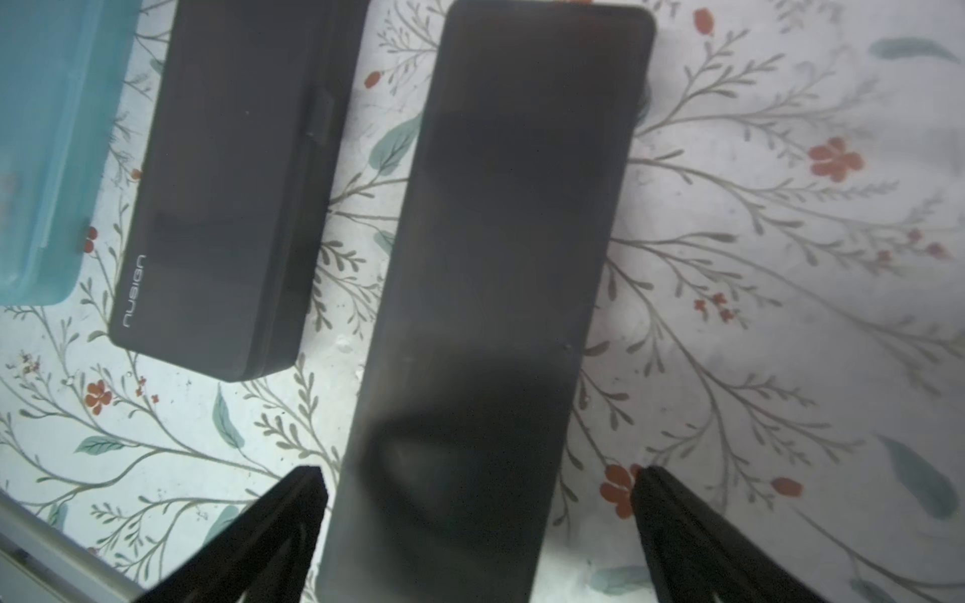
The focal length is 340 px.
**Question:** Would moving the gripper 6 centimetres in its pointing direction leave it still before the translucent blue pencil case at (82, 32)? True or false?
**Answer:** true

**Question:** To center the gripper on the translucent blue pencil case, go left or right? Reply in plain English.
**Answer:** The answer is left.

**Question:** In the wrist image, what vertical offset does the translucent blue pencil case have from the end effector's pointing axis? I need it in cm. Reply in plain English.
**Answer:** Offset is 12.4 centimetres up.

